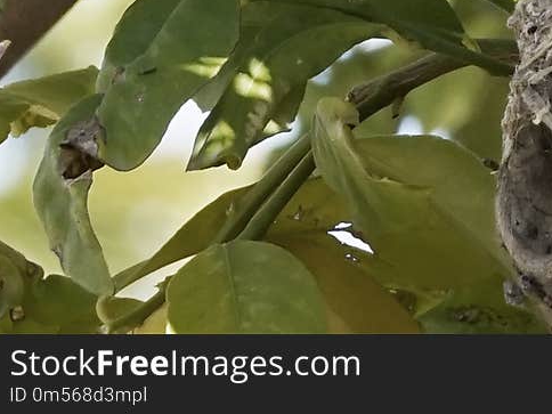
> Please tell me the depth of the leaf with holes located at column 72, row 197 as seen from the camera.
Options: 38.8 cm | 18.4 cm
38.8 cm
